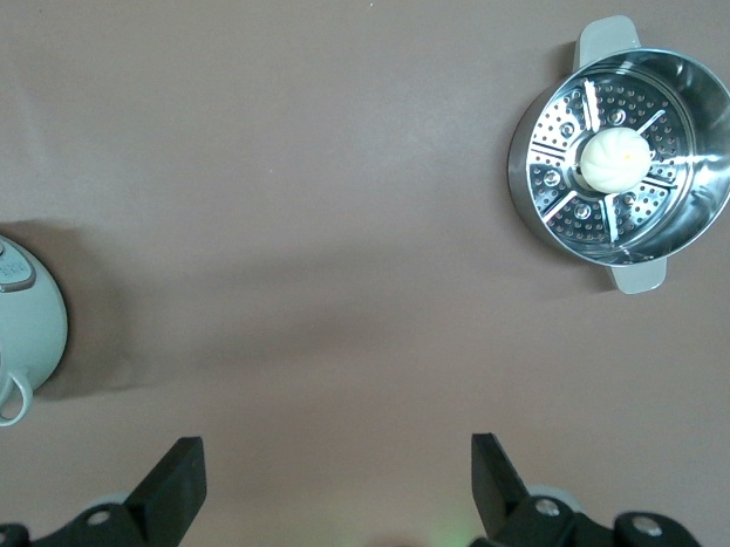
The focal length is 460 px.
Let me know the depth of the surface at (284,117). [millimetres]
576 millimetres

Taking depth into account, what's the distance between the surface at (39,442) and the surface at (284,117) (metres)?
0.602 metres

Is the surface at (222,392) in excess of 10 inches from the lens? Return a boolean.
True

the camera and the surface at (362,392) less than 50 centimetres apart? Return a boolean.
False

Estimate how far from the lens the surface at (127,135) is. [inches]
23.1 inches

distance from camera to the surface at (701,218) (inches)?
21.4 inches

